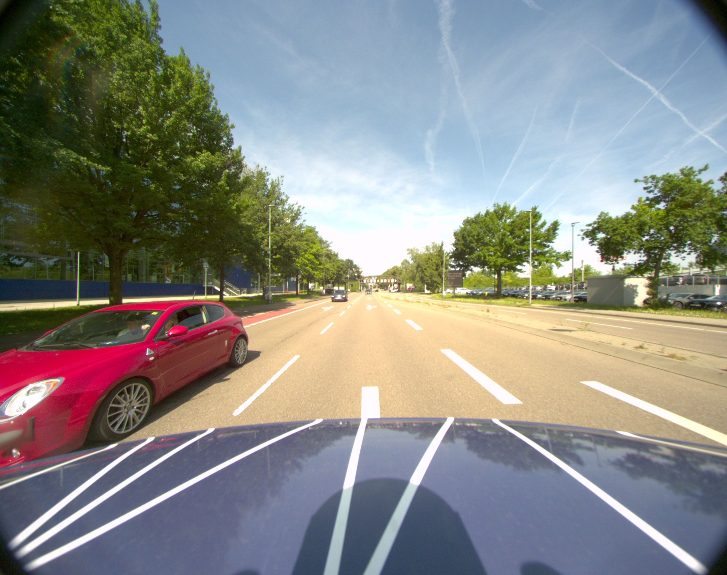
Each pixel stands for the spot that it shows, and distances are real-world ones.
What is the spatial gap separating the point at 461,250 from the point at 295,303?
77.1ft

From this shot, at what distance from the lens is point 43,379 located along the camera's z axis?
251cm

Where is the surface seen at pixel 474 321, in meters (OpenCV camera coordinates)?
(5.11, 1.44, 11.92)

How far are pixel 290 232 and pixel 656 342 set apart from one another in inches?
1245

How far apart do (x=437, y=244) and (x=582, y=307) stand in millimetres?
57033

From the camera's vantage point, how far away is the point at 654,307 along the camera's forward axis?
16762mm

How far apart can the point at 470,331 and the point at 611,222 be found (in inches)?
610

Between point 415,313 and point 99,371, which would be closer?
point 99,371

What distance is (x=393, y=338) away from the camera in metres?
8.59

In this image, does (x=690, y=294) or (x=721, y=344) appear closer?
(x=721, y=344)

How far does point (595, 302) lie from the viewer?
2401 centimetres

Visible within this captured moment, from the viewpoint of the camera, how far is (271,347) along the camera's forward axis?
7.70 meters

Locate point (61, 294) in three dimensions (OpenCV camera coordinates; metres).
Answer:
(-27.50, 0.33, 23.11)

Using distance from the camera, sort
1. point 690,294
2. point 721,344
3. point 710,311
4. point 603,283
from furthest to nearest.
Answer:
point 690,294, point 603,283, point 710,311, point 721,344

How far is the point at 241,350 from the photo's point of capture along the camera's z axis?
17.7 ft

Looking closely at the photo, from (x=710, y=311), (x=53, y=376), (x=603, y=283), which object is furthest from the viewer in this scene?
(x=603, y=283)

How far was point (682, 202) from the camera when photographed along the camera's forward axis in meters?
14.4

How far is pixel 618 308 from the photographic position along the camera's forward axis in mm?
18916

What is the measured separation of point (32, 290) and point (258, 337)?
1038 inches

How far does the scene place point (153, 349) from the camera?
3324 mm

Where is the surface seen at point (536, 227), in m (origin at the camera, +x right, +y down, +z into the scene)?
(21.78, -7.89, 32.35)

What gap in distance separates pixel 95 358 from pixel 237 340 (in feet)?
7.56

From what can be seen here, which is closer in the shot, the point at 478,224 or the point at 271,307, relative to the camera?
the point at 271,307
